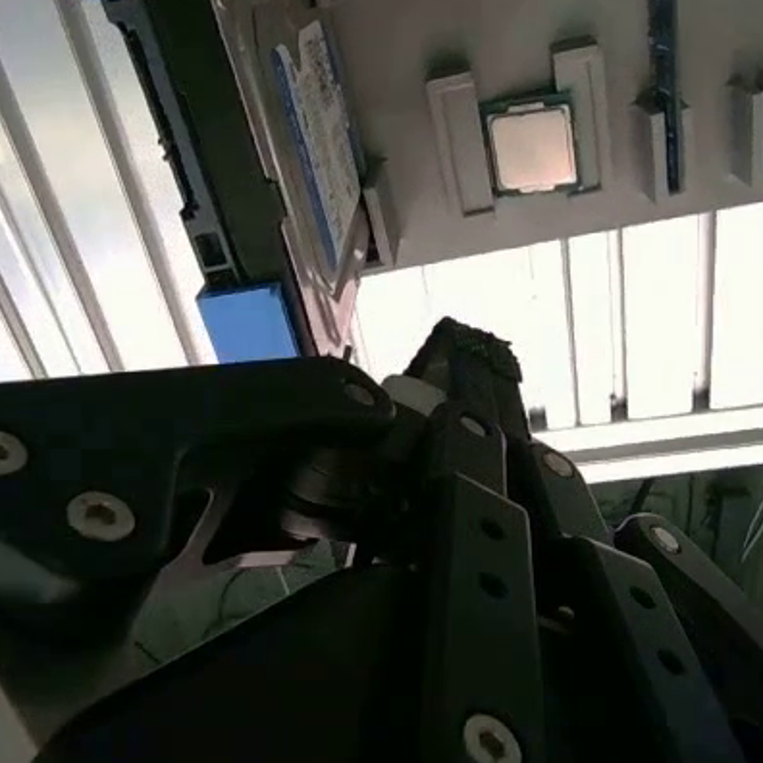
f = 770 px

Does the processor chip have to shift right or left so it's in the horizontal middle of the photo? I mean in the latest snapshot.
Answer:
left
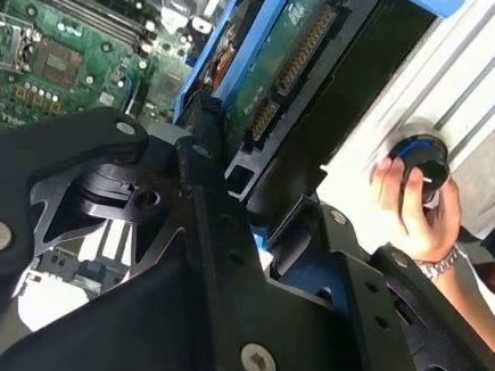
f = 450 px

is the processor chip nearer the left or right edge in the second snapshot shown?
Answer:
left
